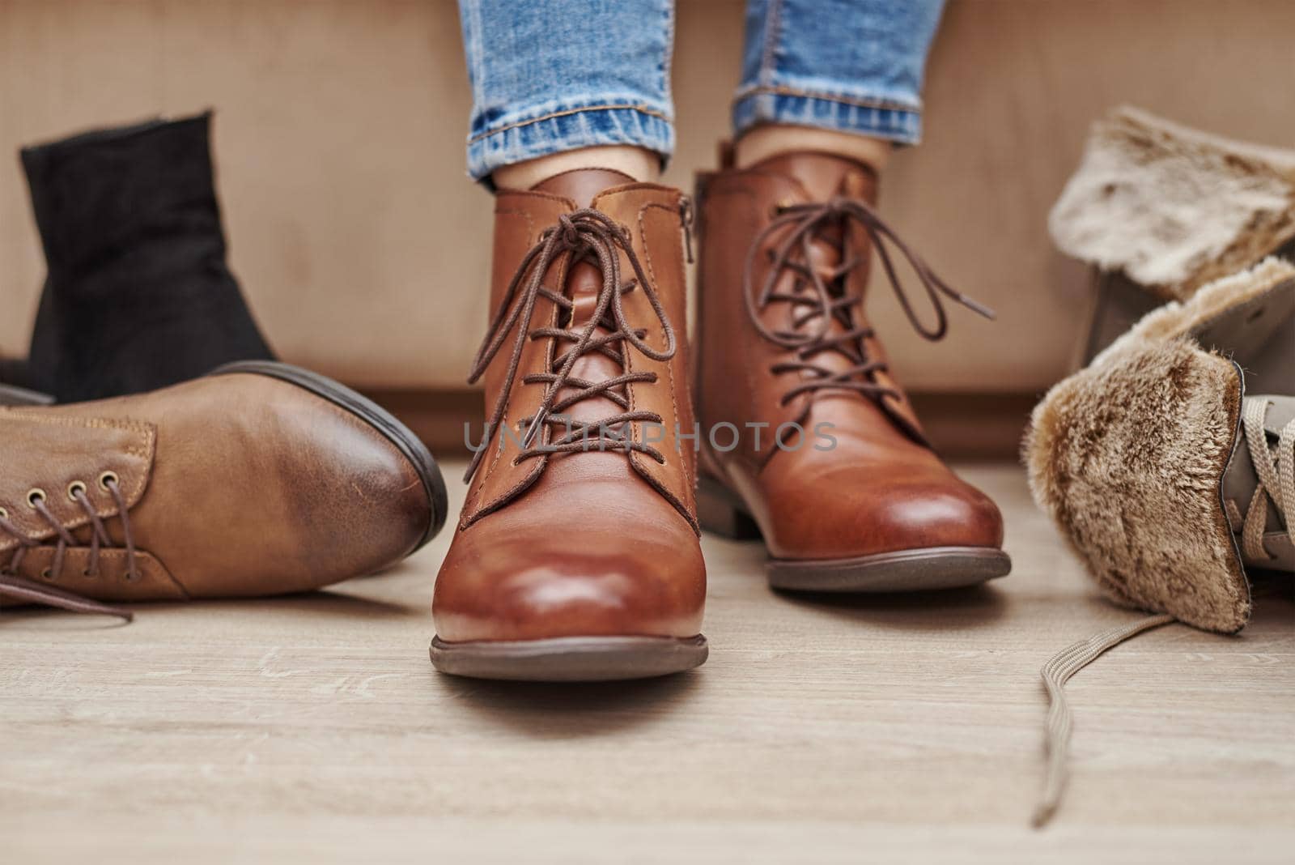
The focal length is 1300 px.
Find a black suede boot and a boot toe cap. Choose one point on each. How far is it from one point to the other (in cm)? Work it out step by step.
Black suede boot: pixel (133, 263), depth ≈ 71.1 cm
Boot toe cap: pixel (567, 588), depth ≈ 41.1 cm
Offset across the image ≈ 29.3 cm
Depth offset = 71.1 − 41.1 = 30.0 cm
Total distance = √(offset across the image² + depth offset²) = √(29.3² + 30.0²) = 41.9 cm
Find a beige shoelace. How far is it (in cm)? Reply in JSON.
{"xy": [1062, 705], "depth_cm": 41.8}
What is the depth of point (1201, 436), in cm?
48.0
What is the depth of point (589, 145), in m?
0.521
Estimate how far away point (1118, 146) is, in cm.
73.0
